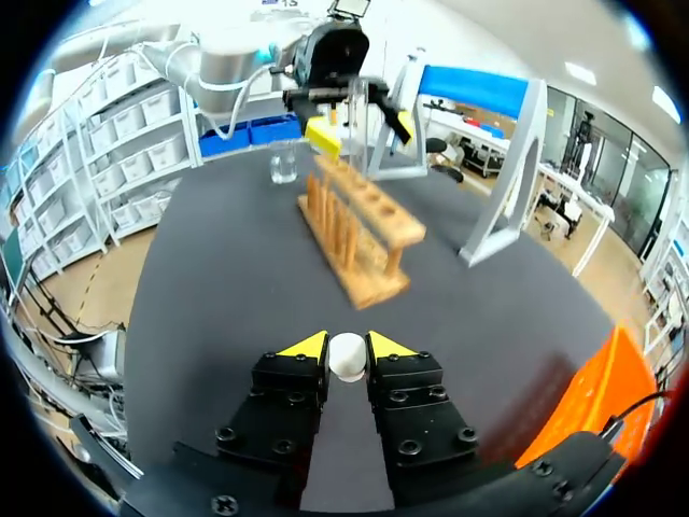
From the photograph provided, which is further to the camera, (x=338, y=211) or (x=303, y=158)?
(x=303, y=158)

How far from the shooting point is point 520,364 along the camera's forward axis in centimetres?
17.4

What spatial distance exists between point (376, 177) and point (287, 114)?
79.40 inches

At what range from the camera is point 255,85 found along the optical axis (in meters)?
1.245

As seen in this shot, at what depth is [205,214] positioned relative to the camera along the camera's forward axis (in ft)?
1.220

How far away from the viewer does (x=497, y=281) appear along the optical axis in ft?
0.881

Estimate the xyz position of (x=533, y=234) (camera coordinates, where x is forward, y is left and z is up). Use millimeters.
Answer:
(1752, -1878, 177)

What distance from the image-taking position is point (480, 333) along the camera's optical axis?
21.1 centimetres

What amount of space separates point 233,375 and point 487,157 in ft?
11.285

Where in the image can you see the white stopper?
[347,359]

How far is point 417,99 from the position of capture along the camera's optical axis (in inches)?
15.32

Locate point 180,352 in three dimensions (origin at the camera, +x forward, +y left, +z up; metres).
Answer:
(0.175, 0.181, -0.108)

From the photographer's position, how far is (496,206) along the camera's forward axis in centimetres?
24.2

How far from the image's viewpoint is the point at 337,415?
15.4 cm

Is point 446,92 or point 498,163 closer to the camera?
point 446,92

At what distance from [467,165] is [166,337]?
3724 millimetres

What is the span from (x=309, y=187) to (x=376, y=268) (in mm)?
161

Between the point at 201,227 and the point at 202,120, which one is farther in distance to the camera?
the point at 202,120
